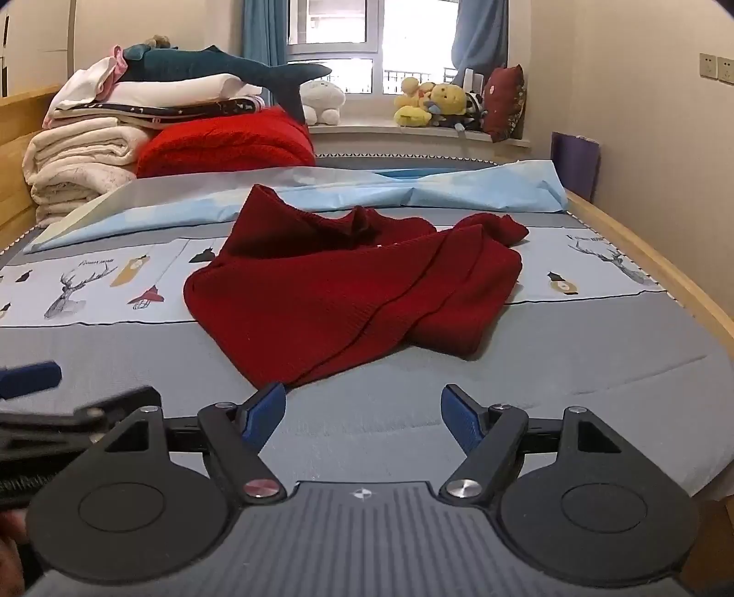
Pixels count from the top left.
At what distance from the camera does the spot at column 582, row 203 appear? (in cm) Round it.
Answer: 88 cm
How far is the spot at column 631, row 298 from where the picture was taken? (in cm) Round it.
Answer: 53 cm
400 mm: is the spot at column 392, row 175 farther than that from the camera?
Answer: Yep
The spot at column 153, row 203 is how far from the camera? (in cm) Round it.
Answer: 88 cm
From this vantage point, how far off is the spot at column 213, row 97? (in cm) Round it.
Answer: 86 cm
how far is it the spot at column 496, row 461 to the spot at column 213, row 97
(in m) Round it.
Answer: 1.18 m
